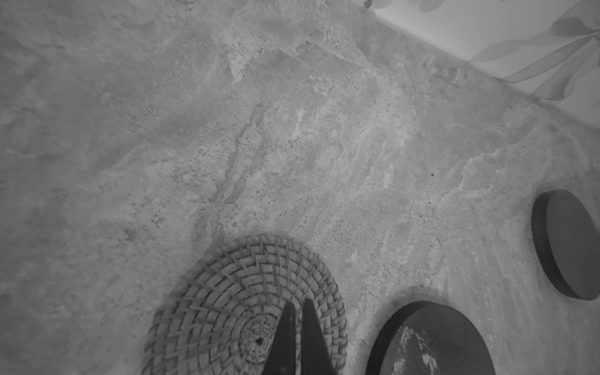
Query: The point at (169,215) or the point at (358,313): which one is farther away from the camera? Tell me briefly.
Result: Farther: the point at (358,313)
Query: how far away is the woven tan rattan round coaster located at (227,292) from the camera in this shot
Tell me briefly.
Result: About 11.3 cm.
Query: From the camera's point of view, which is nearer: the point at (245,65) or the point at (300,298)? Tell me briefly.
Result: Closer: the point at (300,298)
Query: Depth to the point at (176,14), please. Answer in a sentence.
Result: I'd say 13.8 cm.
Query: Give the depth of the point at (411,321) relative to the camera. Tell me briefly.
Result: Close to 13.9 cm.
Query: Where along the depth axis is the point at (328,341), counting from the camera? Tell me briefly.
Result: Looks like 12.5 cm.
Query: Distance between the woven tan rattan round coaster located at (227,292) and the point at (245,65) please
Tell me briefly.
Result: Close to 13.8 cm.
